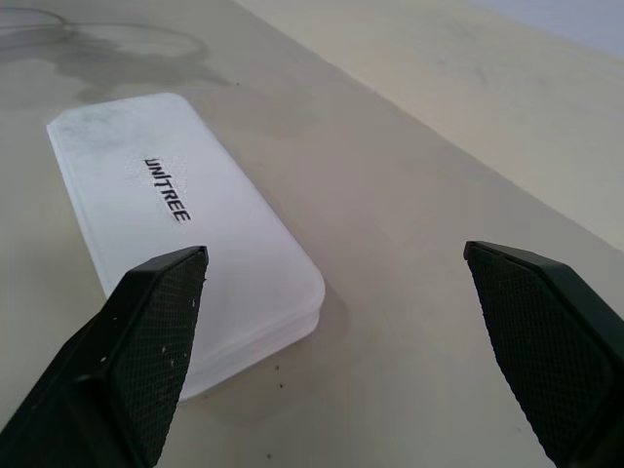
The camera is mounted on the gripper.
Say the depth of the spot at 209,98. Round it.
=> about 31 cm
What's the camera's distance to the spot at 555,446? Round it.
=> about 7 cm
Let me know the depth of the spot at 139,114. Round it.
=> about 23 cm
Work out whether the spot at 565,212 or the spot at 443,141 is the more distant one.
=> the spot at 443,141
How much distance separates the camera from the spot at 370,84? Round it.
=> about 37 cm
